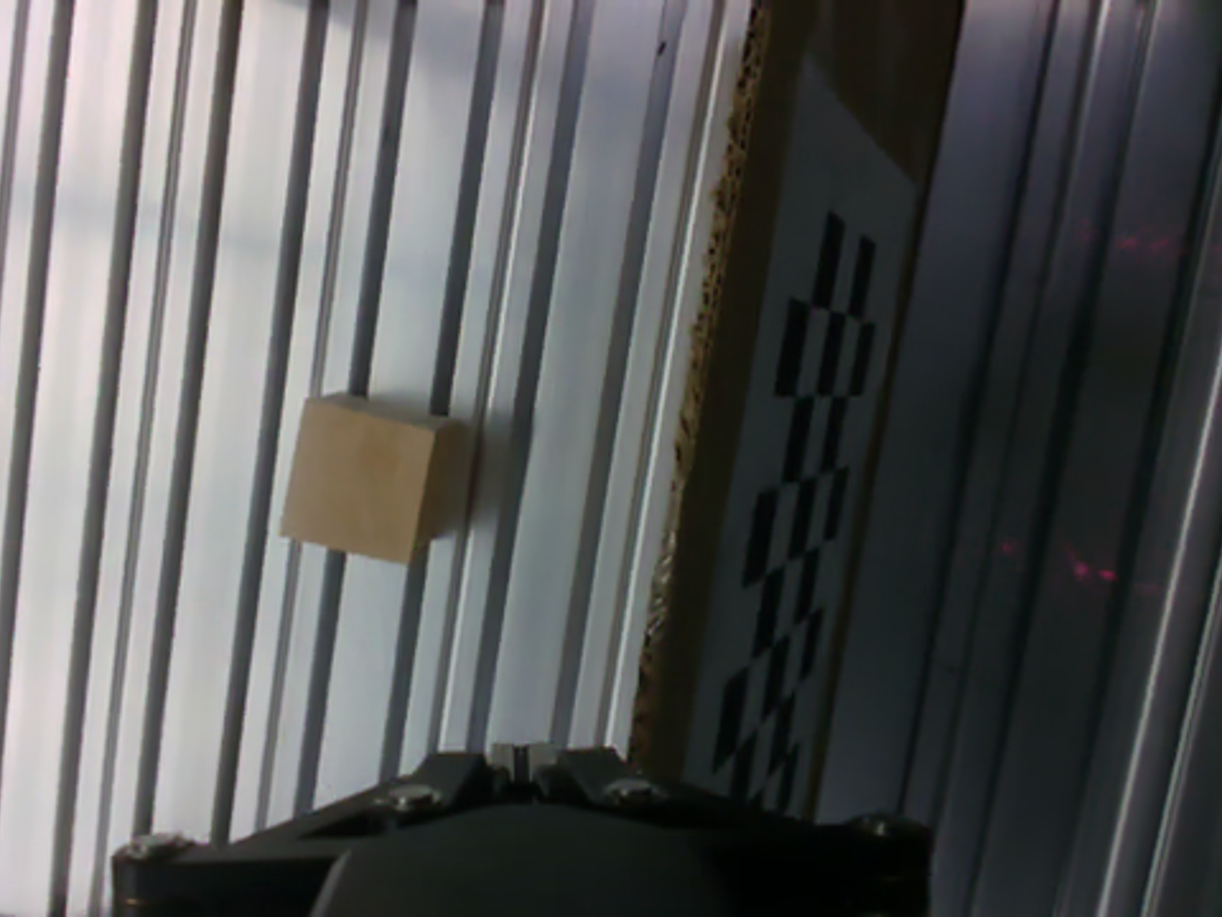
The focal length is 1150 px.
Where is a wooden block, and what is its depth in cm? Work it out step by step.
Pixel: (378, 469)
Opposite edges: (363, 553), (392, 408)
Apparent span = √((392 - 363)² + (553 - 408)²) = 148 px
Physical span ≈ 6.3 cm
Distance from the camera = focal length · physical span / apparent span = 1150 · 6.3 / 148 = 49.0 cm
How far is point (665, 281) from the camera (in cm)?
52.5
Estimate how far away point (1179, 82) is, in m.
0.496
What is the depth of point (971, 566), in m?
0.528
